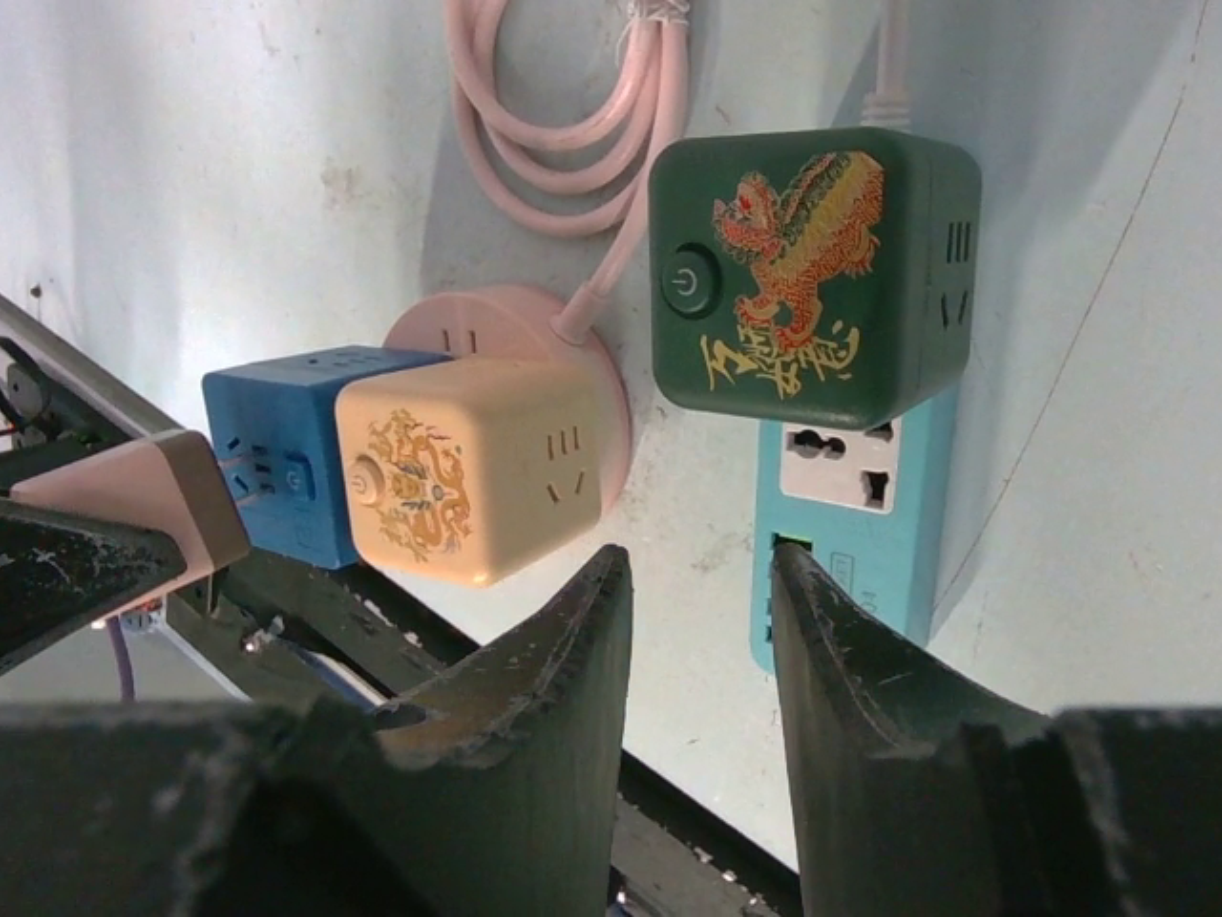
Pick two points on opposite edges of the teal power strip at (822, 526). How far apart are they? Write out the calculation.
Physical size ≈ 5.3 cm
Edges: (756, 524), (941, 531)
Size in pixels = √((941 - 756)² + (531 - 524)²) = 185 px
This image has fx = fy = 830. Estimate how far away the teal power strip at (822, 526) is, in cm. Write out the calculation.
Distance = focal length × physical size / size in pixels = 830 × 5.3 / 185 = 23.8 cm
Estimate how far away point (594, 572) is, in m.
0.126
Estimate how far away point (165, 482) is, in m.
0.228
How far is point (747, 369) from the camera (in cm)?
16.8
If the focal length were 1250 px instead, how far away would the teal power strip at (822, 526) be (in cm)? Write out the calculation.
Distance = focal length × physical size / size in pixels = 1250 × 5.3 / 185 = 35.8 cm
